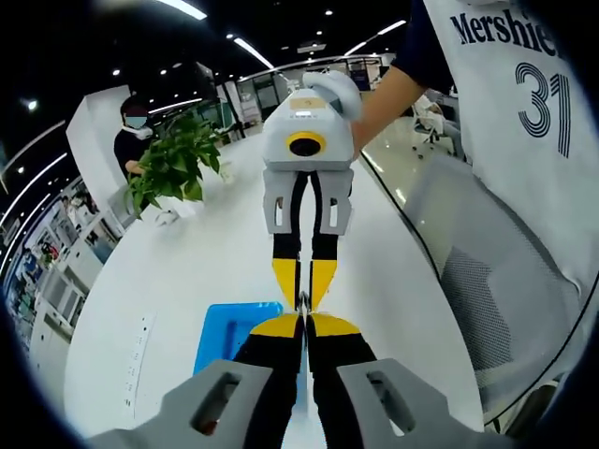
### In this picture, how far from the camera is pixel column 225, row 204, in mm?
638 millimeters

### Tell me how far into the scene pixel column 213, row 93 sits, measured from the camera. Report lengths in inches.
57.1 inches

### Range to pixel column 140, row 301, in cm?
36.1 centimeters

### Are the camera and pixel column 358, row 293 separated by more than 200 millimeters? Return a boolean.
True

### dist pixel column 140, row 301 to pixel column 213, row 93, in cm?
188.9 centimeters

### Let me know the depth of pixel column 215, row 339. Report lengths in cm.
24.9 centimeters

